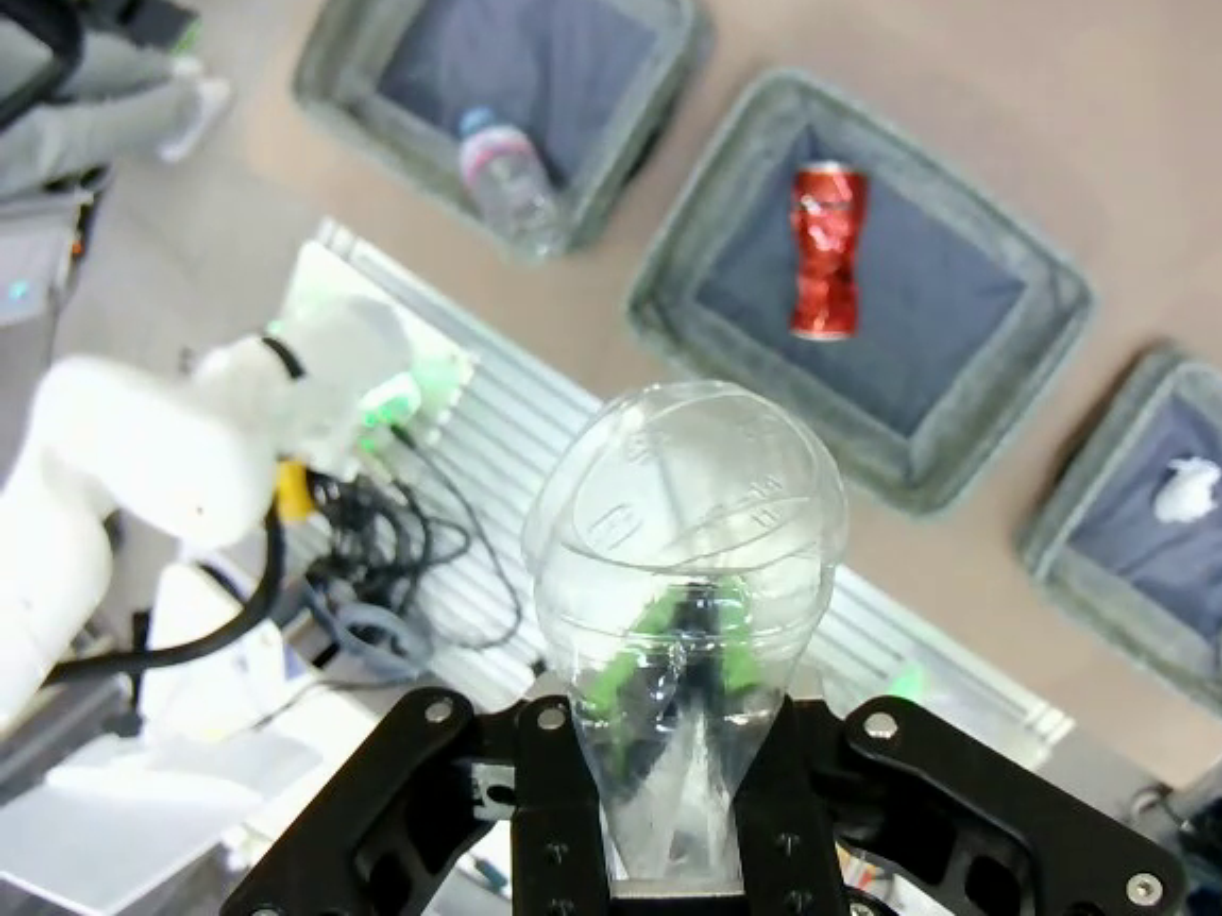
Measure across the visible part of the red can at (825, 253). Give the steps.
Physical size ≈ 12.6 cm
Edges: (819, 339), (833, 161)
Size in the image = √((833 − 819)² + (339 − 161)²) = 179 px
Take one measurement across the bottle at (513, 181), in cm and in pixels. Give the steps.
Physical size ≈ 5.4 cm
Edges: (475, 201), (544, 167)
Size in the image = √((544 − 475)² + (201 − 167)²) = 77 px
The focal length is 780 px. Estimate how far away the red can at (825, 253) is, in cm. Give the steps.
Distance = focal length × physical size ÷ size in the image = 780 × 12.6 ÷ 179 = 54.9 cm
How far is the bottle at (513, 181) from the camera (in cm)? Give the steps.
Distance = focal length × physical size ÷ size in the image = 780 × 5.4 ÷ 77 = 54.7 cm
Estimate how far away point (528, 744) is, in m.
0.10
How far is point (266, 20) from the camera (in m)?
1.51
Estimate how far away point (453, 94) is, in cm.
59.3
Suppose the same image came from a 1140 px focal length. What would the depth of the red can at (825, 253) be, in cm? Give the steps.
Distance = focal length × physical size ÷ size in the image = 1140 × 12.6 ÷ 179 = 80.2 cm
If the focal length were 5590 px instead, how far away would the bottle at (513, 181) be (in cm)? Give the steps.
Distance = focal length × physical size ÷ size in the image = 5590 × 5.4 ÷ 77 = 392.0 cm
